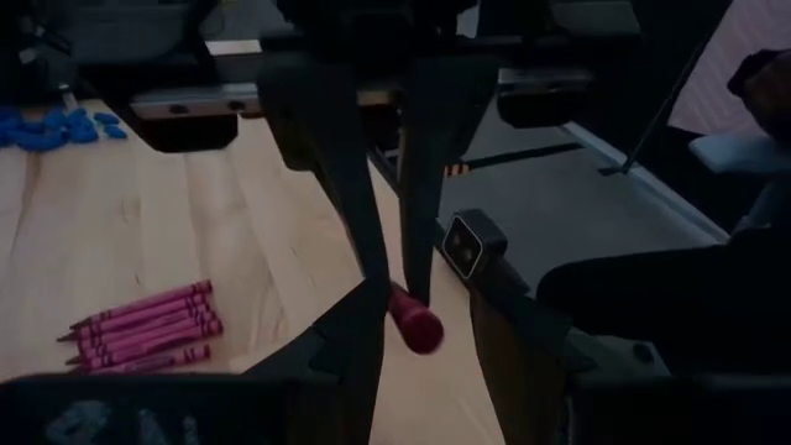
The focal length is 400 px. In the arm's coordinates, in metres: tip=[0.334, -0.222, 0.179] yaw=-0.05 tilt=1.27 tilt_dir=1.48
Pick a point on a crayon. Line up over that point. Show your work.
Crayon: pixel (199, 288)
Where the gripper would land: below the image
Offset right in the image ≈ -0.149 m
Offset up in the image ≈ 0.143 m
Image right, in the arm's axes = (cos(yaw), sin(yaw)) = (cos(-0.05), sin(-0.05)) = (0.999, -0.050)
Image up, in the arm's axes = (-sin(yaw), cos(yaw)) = (0.050, 0.999)
Move = offset right × image right + offset up × image up = -0.149 × (0.999, -0.050) + 0.143 × (0.050, 0.999) = (-0.142, 0.150) m
Goal = tip + move = (0.334, -0.222) + (-0.142, 0.150) = (0.192, -0.072) m
Length of the move = √((-0.142)² + 0.150²) = 0.207 m
Lined up to begin with (within 0.02 m)? 0.207 ≥ 0.02, so no
